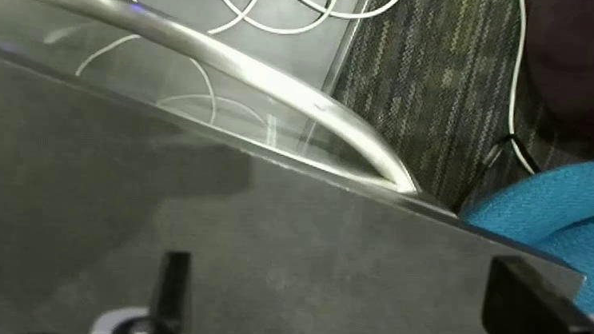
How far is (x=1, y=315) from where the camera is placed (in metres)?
0.404

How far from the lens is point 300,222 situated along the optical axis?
16.58 inches

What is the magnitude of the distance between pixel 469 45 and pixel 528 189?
0.501 meters

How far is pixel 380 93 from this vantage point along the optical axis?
4.290 feet

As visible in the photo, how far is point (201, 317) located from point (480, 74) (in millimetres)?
1059

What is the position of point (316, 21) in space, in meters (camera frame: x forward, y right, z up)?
(1.231, 0.037, 0.294)

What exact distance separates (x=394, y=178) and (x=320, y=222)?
10.8 centimetres

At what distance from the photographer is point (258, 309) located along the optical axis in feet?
1.421

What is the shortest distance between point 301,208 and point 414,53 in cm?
94.6

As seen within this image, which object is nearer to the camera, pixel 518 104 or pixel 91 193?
pixel 91 193

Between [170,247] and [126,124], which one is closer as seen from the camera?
[126,124]

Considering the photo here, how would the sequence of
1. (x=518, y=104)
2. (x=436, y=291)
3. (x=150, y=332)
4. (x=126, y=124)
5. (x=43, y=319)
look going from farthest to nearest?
(x=518, y=104)
(x=436, y=291)
(x=43, y=319)
(x=126, y=124)
(x=150, y=332)

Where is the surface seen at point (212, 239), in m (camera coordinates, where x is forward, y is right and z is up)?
(0.414, -0.061, -0.052)

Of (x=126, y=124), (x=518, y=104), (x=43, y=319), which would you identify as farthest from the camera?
(x=518, y=104)

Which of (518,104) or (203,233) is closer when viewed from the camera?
(203,233)

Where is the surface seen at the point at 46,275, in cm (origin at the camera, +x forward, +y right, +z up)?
(40.1, -18.0, -7.7)

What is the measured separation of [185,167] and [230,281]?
0.304 ft

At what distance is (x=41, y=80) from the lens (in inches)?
14.50

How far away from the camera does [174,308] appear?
124 mm

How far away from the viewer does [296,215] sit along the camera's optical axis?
1.376 feet

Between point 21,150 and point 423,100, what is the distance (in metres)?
1.061

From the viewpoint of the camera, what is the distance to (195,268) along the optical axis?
16.43 inches

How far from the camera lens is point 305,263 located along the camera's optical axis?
0.429 metres
